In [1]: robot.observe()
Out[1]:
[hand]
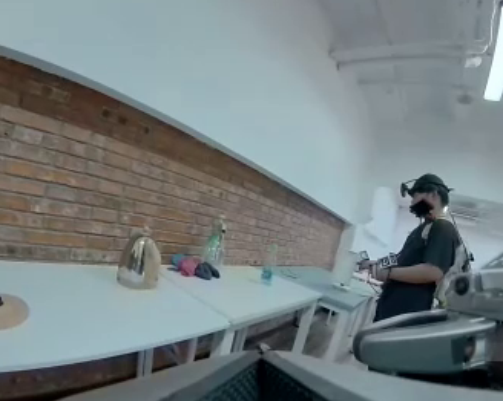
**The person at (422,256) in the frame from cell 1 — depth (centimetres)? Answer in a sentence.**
The person at (422,256) in the frame from cell 1 lies at roughly 118 cm from the camera.

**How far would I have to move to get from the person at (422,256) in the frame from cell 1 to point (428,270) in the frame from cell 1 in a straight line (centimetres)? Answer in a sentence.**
distance from the person at (422,256) in the frame from cell 1 to point (428,270) in the frame from cell 1 is roughly 14 cm

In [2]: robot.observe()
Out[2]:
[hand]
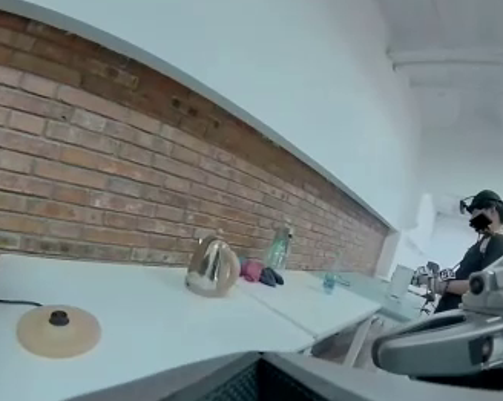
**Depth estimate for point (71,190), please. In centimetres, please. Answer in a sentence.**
Measured from the camera, point (71,190) is 65 cm away.

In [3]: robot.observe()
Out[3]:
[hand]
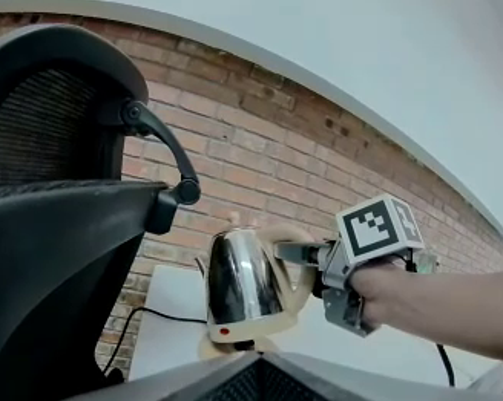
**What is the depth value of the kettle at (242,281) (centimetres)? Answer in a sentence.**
The distance from the camera to the kettle at (242,281) comes out to 33 cm.

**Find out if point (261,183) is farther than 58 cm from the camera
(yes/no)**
yes

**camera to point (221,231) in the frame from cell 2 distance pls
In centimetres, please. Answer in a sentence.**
From the lens, point (221,231) in the frame from cell 2 is about 109 cm away.

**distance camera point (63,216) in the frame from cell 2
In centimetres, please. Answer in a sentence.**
From where the picture was taken, point (63,216) in the frame from cell 2 is about 64 cm away.

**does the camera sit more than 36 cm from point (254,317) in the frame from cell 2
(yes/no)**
yes

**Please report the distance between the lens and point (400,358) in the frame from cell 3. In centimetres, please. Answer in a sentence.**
The depth of point (400,358) in the frame from cell 3 is 45 cm.

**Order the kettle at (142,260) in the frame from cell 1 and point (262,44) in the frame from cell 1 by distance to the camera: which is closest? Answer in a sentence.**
Depth-wise, of the kettle at (142,260) in the frame from cell 1 and point (262,44) in the frame from cell 1, the nearer is the kettle at (142,260) in the frame from cell 1.

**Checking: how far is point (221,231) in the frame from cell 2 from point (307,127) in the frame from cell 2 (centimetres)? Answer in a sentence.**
Going straight from point (221,231) in the frame from cell 2 to point (307,127) in the frame from cell 2 covers 70 cm.

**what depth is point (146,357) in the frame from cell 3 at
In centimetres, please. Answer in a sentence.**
Relative to the camera, point (146,357) in the frame from cell 3 sits at a depth of 29 cm.

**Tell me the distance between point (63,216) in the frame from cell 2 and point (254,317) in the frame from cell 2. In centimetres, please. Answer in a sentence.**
Point (254,317) in the frame from cell 2 lies at a distance from point (63,216) in the frame from cell 2 of about 70 cm.

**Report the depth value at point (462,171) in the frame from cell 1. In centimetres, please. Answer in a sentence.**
Along the camera's viewing axis, point (462,171) in the frame from cell 1 is 282 cm out.

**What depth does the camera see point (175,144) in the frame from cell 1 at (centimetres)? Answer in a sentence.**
The distance between the lens and point (175,144) in the frame from cell 1 is 116 cm.

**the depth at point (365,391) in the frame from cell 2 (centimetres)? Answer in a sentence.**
Point (365,391) in the frame from cell 2 has a depth from the camera of 5 cm.

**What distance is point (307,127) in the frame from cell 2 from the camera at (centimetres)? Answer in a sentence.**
Along the camera's viewing axis, point (307,127) in the frame from cell 2 is 119 cm out.

